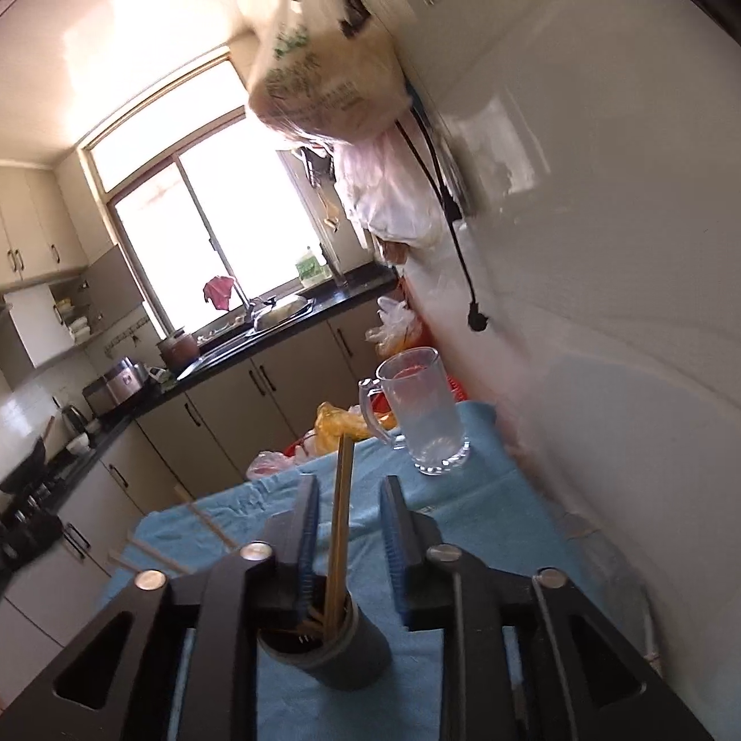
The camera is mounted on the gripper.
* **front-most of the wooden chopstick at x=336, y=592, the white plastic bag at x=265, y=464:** wooden chopstick
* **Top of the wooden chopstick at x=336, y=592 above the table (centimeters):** 20
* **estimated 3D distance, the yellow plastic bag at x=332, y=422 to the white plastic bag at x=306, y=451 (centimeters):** 13
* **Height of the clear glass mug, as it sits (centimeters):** 14
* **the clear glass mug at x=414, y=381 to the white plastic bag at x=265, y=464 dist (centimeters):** 70
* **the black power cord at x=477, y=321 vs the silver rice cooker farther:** silver rice cooker
